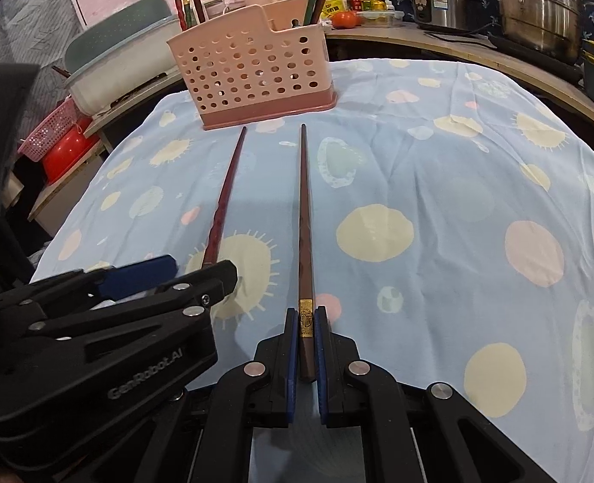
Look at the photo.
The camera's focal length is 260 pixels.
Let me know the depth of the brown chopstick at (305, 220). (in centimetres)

Depth: 16.9 centimetres.

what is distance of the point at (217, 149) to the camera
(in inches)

I'd estimate 10.9 inches.

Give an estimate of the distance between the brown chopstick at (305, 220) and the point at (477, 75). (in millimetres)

They're about 387 millimetres apart.

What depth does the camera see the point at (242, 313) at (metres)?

It's about 0.139 metres away.

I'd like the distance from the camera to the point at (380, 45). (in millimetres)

About 603 millimetres from the camera.

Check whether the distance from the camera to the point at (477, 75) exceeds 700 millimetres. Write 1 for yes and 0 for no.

0

